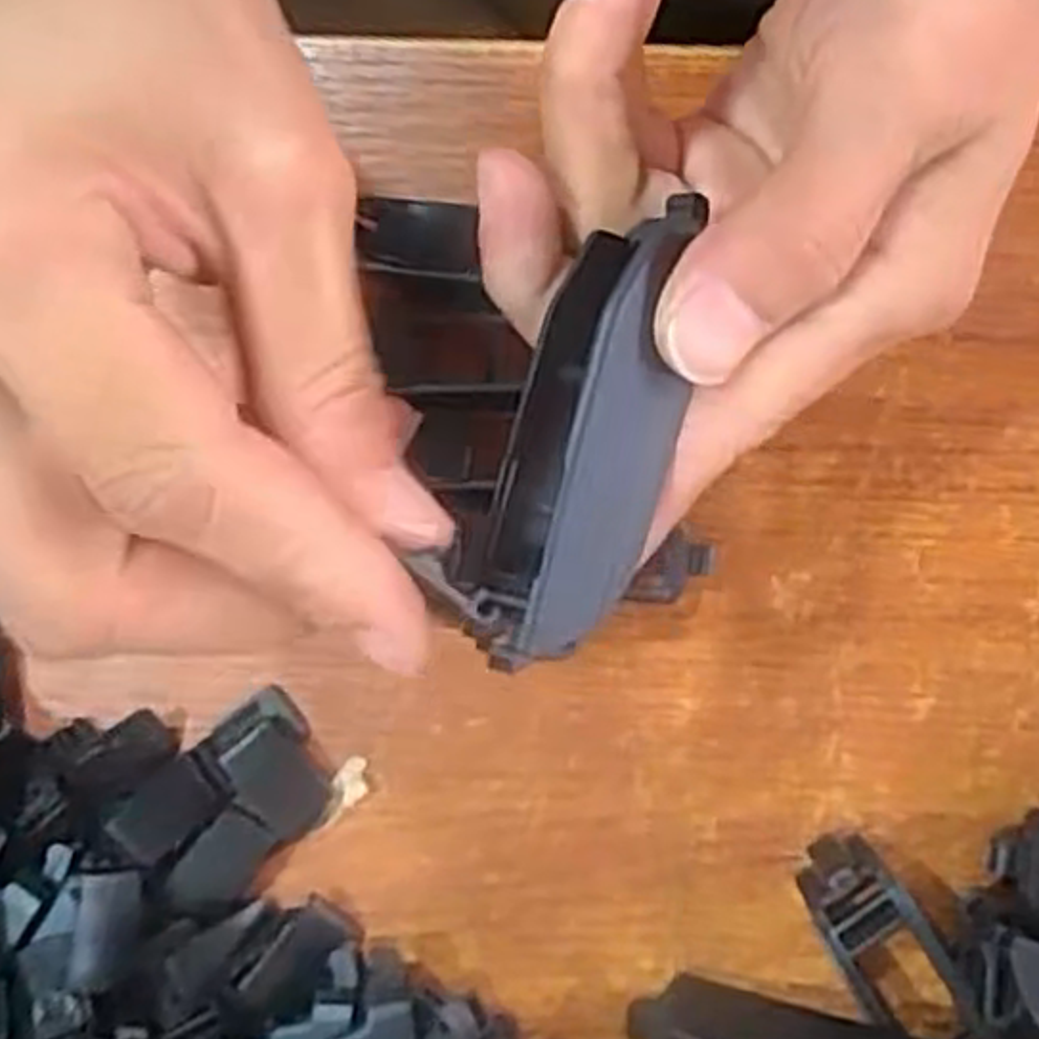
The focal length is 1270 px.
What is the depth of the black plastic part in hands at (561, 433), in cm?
18.3
